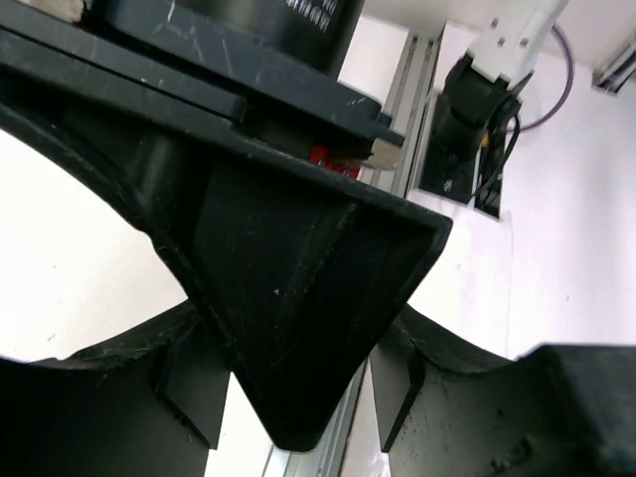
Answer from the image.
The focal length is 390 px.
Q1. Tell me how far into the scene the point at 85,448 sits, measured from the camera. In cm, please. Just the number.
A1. 5.7

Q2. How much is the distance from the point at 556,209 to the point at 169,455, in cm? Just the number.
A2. 59.9

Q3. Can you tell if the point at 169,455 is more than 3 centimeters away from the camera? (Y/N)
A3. Y

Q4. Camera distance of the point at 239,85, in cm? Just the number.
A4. 7.1

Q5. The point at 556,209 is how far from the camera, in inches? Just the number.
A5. 21.5

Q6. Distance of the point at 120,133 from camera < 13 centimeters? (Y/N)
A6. Y

